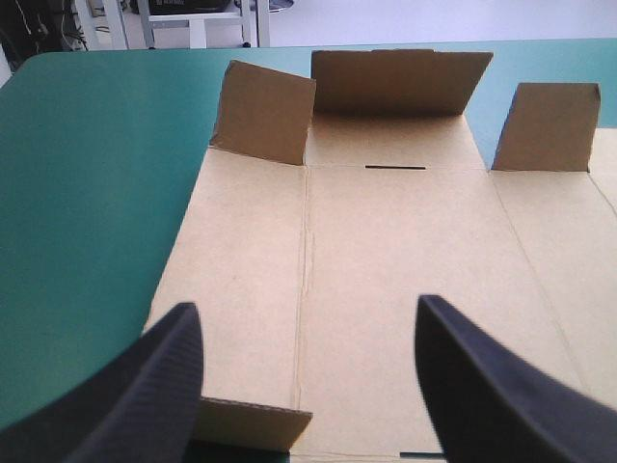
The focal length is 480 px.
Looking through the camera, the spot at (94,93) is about 24.1 in away.
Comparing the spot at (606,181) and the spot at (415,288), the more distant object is the spot at (606,181).
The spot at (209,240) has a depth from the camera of 15.6 in.
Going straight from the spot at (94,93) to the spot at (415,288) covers 18.8 in.
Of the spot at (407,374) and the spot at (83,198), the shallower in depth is the spot at (407,374).
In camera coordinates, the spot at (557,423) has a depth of 2.6 in.
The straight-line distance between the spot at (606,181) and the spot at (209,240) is 15.3 in.
